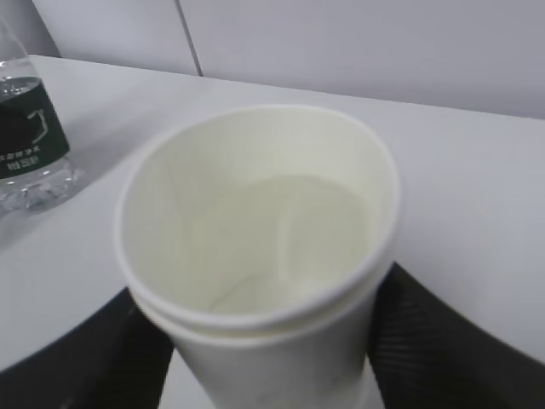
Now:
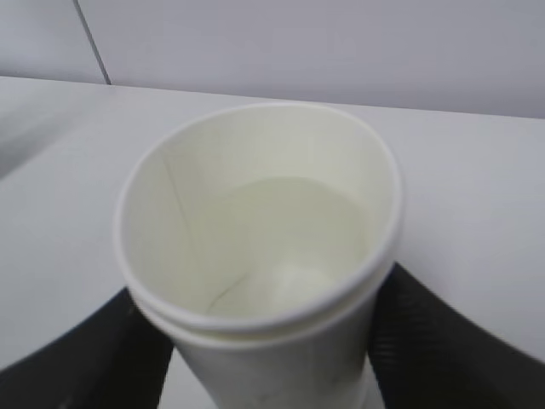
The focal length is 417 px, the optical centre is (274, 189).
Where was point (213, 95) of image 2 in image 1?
[300, 92]
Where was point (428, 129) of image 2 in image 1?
[532, 141]
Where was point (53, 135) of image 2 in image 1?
[152, 126]
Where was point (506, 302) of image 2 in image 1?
out of view
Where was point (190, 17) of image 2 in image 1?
[284, 14]
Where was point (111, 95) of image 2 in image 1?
[202, 87]
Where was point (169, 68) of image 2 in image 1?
[257, 62]
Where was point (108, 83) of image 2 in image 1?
[199, 74]
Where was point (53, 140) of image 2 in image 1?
[152, 130]
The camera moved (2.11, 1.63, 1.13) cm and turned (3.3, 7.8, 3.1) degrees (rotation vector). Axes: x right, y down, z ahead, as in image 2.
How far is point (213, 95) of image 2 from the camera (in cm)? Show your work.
Match in image 1: (300, 92)
Lens distortion: small
With the camera's turn undone = (300, 92) rotated by (-3.3, -7.8, -3.1) degrees = (239, 117)
Shift in x = 239 - 213 = 26 px
Pixels from centre = 239 - 274 = -35 px
Depth = (focal length * move right - pixels from centre * move ahead) / shift = (417 * 2.11 - (-35) * 1.13) / 26 = (879.87 - (-39.55)) / 26 = 919.42 / 26 = 35.4 cm
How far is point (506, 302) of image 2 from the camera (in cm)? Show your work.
Match in image 1: out of view, so can't triangulate
Depth ~ 15.5 cm
